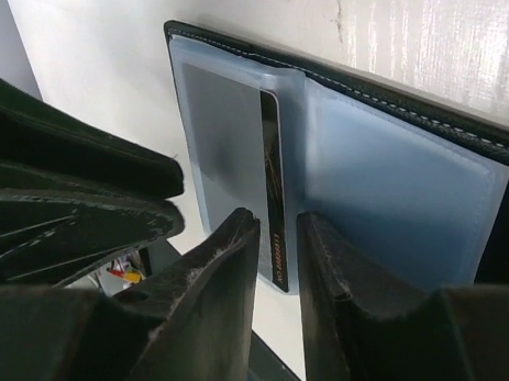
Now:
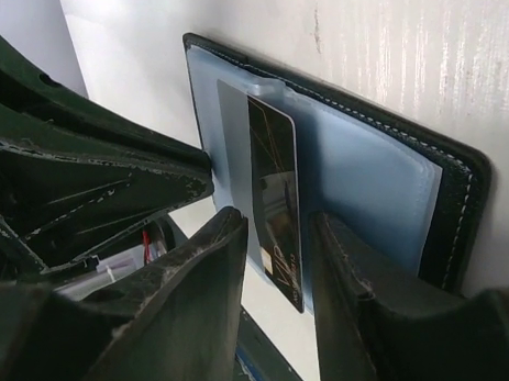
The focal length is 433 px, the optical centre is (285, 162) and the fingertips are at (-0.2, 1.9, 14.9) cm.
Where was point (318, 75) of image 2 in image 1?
[345, 64]
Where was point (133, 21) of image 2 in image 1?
[97, 3]
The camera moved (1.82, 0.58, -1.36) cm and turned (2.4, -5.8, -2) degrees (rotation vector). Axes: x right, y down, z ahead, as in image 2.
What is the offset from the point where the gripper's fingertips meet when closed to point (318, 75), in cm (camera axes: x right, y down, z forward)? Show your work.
In image 1: (345, 64)
Lens distortion: small
Corrected for the turn = (345, 64) rotated by (-2.4, 5.8, 2) degrees = (393, 84)
Disparity in x = 393 - 318 = 75 px
Pixels from centre = 393 - 285 = 108 px
Depth = (focal length × move right - pixels from centre × move ahead) / disparity = (433 × 1.82 - 108 × (-1.36)) / 75 = (788.06 - (-146.88)) / 75 = 934.94 / 75 = 12.5 cm
Right of the camera = (x - centre x) × depth / focal length = (318 - 285) × 12.5 / 433 = 1.0 cm
Down from the camera = (y - centre y) × depth / focal length = (75 - 162) × 12.5 / 433 = -2.5 cm
From the fingertips = (right, down, depth) - fingertips = (1.0, -2.5, 12.5) - (-0.2, 1.9, 14.9) = (1.2, -4.4, -2.4) cm
Would the fingertips close on that exact spot? no
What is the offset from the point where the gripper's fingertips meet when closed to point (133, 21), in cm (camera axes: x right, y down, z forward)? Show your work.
In image 1: (97, 3)
Lens distortion: small
Corrected for the turn = (97, 3) rotated by (-2.4, 5.8, 2) degrees = (154, 23)
Disparity in x = 154 - 133 = 21 px
Pixels from centre = 154 - 285 = -131 px
Depth = (focal length × move right - pixels from centre × move ahead) / disparity = (433 × 1.82 - (-131) × (-1.36)) / 21 = (788.06 - 178.16) / 21 = 609.9 / 21 = 29.0 cm
Right of the camera = (x - centre x) × depth / focal length = (133 - 285) × 29.0 / 433 = -10.2 cm
Down from the camera = (y - centre y) × depth / focal length = (21 - 162) × 29.0 / 433 = -9.4 cm
From the fingertips = (right, down, depth) - fingertips = (-10.2, -9.4, 29.0) - (-0.2, 1.9, 14.9) = (-10.0, -11.3, 14.1) cm
Would the fingertips close on that exact spot? no
